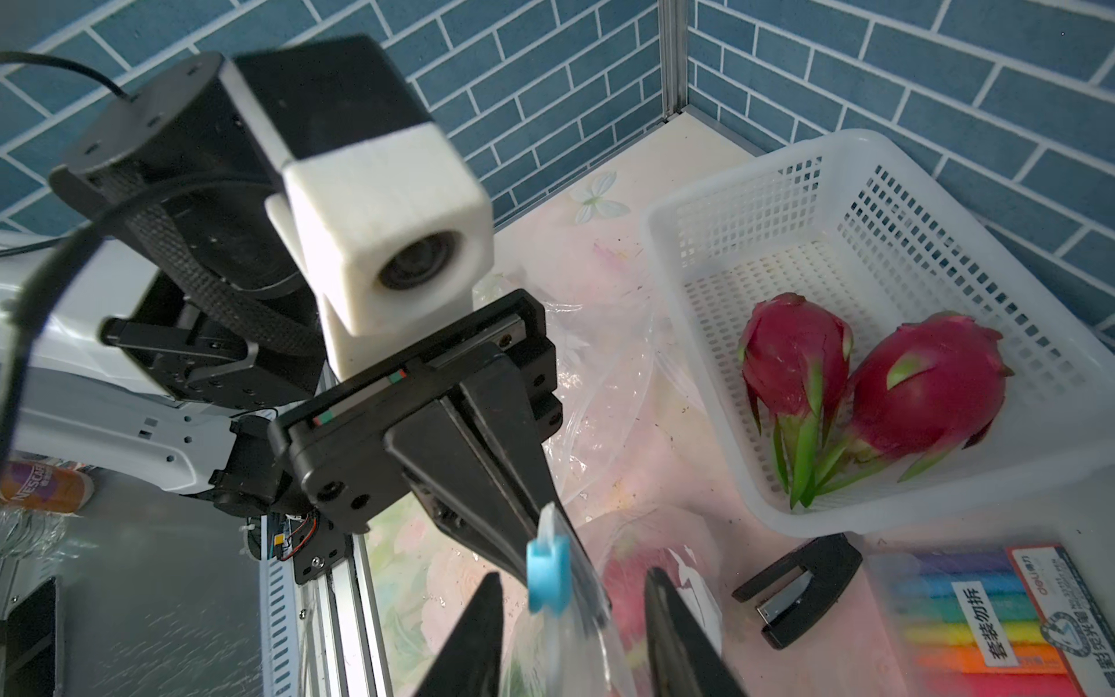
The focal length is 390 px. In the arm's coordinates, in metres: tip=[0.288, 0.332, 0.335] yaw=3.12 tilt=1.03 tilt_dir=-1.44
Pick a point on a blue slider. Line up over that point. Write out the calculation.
Blue slider: pixel (549, 570)
Where the gripper would land: (565, 585)
Offset right in the picture ≈ -0.002 m
Offset up in the picture ≈ 0.002 m
Picture right, in the arm's axes = (cos(yaw), sin(yaw)) = (cos(3.12), sin(3.12)) = (-1.000, 0.022)
Picture up, in the arm's axes = (-sin(yaw), cos(yaw)) = (-0.022, -1.000)
Move = offset right * picture right + offset up * picture up = -0.002 * (-1.000, 0.022) + 0.002 * (-0.022, -1.000) = (0.002, -0.002) m
Target = tip + move = (0.288, 0.332) + (0.002, -0.002) = (0.290, 0.330) m
Distance to move = sqrt(0.002^2 + (-0.002)^2) = 0.003 m
Lined up already (within 0.02 m)? 0.003 < 0.02, so yes
